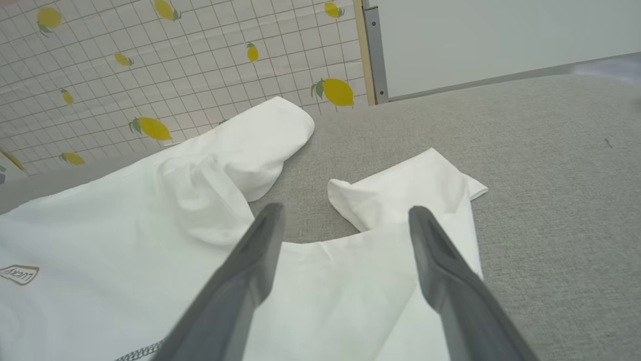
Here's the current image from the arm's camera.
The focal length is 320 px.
What's the range from the camera to the spot at x=299, y=148?
A) 75.0 centimeters
B) 160.8 centimeters
C) 34.9 centimeters
Answer: C)
depth from camera for the spot at x=314, y=158
A) 33.6 centimeters
B) 51.4 centimeters
Answer: A)
Estimate the real-world distance between the spot at x=484, y=248 and the spot at x=569, y=310.
A) 5.5 centimeters
B) 10.1 centimeters
Answer: A)
Which is nearer in depth, the spot at x=505, y=264 or the spot at x=569, y=310?
A) the spot at x=569, y=310
B) the spot at x=505, y=264
Answer: A)
How much distance separates the camera from the spot at x=320, y=29?
A) 81.7 centimeters
B) 48.4 centimeters
Answer: A)
How far away from the viewer does the spot at x=338, y=105 sit?
A) 9.5 centimeters
B) 93.2 centimeters
C) 43.6 centimeters
D) 20.4 centimeters
Answer: B)
